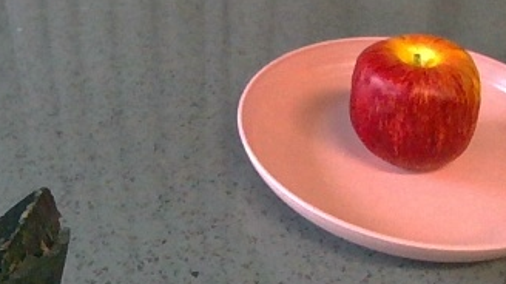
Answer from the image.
Input: how far r the fingers from the apple
Measure in cm. Reply in plain English.
Output: The apple sits 21.2 cm from the gripper's fingertips.
